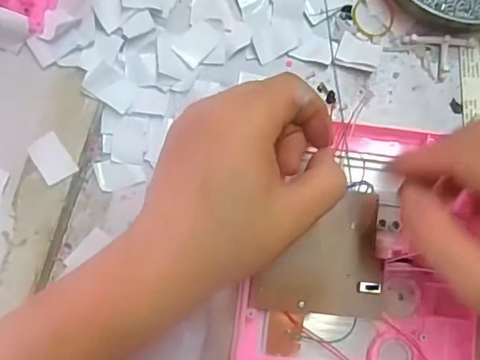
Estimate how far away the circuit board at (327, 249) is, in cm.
28.8
